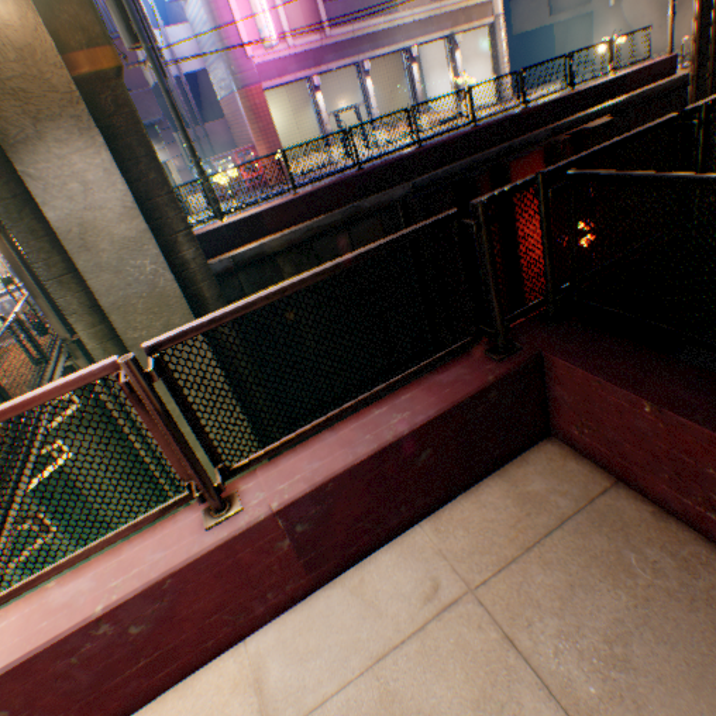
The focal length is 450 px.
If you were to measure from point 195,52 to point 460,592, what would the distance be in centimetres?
2811

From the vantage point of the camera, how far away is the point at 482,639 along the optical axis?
2.96 metres

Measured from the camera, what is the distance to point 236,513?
3154mm

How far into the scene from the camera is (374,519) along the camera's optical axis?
3.55m

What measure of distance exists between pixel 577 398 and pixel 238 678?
124 inches

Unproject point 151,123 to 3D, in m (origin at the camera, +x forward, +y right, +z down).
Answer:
(18.66, -8.67, -9.93)

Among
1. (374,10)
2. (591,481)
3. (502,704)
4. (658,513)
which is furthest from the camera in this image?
(374,10)

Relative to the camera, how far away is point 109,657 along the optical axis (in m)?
2.98

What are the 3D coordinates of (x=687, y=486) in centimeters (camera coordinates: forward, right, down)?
(297, 218, 84)

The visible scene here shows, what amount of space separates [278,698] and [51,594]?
1596 millimetres

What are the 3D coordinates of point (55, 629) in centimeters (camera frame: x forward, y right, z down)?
(281, -177, 158)

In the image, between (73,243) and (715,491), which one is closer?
(715,491)

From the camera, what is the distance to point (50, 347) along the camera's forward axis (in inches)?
406

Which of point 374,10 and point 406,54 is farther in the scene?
point 406,54

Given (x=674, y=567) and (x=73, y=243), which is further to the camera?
(x=73, y=243)

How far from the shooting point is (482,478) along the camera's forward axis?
3.96 m

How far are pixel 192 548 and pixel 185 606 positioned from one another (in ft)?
1.33

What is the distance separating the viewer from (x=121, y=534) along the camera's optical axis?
3.15 m

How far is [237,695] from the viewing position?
10.3 ft

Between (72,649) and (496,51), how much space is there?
1216 inches

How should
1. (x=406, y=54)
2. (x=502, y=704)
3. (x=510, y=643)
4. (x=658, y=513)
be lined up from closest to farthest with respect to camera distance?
(x=502, y=704) < (x=510, y=643) < (x=658, y=513) < (x=406, y=54)

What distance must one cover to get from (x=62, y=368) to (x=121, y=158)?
14.7 ft

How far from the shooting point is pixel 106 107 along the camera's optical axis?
8.34 meters
